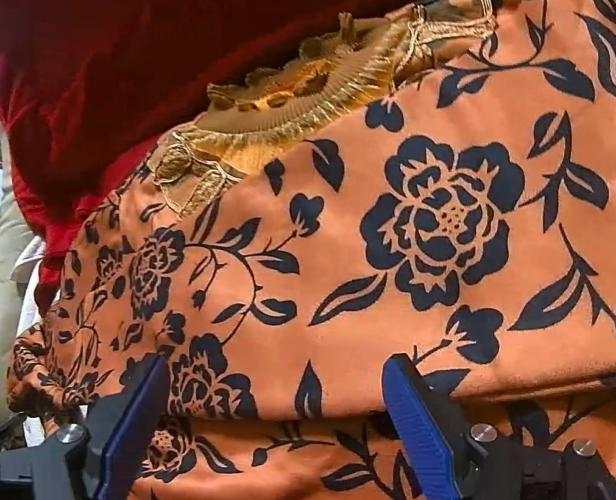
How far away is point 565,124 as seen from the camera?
112mm

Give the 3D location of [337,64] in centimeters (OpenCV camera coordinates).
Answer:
(2.0, -11.2, 20.7)

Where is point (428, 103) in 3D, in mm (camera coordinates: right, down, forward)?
(57, -68, 159)

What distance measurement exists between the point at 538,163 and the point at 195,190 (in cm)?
21.4

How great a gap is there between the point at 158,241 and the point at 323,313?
5.68 inches

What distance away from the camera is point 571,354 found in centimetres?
9.4

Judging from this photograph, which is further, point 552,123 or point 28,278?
point 28,278

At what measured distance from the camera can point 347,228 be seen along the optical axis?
0.541 ft

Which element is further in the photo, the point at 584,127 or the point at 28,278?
the point at 28,278

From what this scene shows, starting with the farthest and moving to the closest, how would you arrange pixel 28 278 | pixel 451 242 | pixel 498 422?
pixel 28 278
pixel 451 242
pixel 498 422

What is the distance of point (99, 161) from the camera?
1.313ft

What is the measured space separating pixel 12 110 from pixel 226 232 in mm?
492

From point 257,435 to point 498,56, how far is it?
210 mm

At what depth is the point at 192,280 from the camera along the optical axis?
0.21 meters

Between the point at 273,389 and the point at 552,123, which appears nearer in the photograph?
the point at 552,123

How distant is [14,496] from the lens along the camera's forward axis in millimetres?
50

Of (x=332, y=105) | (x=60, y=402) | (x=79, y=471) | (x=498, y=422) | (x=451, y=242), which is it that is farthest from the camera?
(x=60, y=402)

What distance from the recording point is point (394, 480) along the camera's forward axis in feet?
0.41

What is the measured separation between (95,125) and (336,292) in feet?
1.25

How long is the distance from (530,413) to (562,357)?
0.068 feet

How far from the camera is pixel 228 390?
16.6 centimetres

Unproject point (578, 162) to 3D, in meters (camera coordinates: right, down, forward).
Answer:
(0.099, -0.032, 0.107)

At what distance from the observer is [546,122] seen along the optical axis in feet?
0.39
